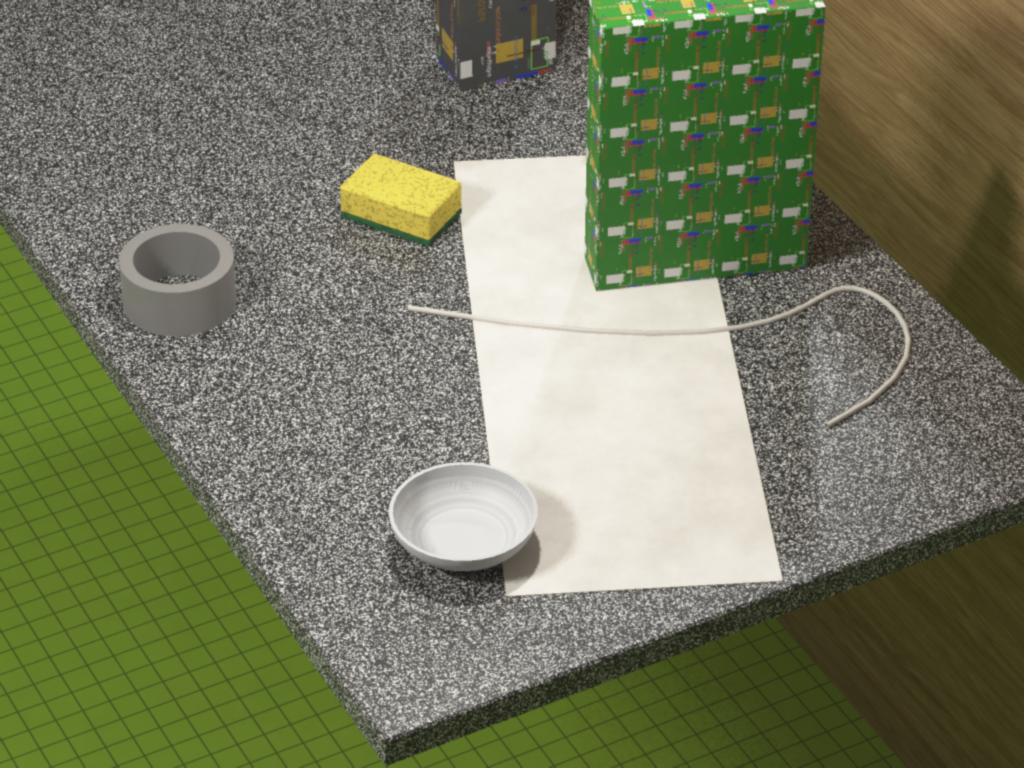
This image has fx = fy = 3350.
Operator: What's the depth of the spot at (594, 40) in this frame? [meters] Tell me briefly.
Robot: 2.82 metres.
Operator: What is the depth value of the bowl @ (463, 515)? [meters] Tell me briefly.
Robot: Looks like 2.72 metres.
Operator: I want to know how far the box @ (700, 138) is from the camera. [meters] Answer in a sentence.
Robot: The camera is 2.87 metres from the box @ (700, 138).
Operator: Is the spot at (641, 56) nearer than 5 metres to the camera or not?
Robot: yes
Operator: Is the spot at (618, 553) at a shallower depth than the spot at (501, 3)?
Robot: yes
